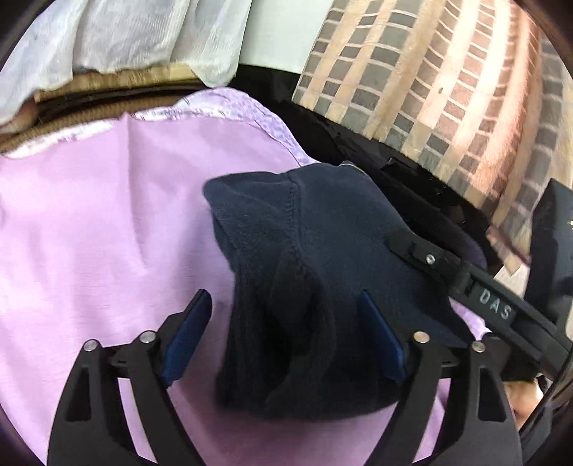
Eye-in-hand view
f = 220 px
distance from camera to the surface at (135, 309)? 10.8 cm
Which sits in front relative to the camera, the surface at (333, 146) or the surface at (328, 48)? the surface at (328, 48)
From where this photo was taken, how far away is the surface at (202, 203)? 19.3 cm
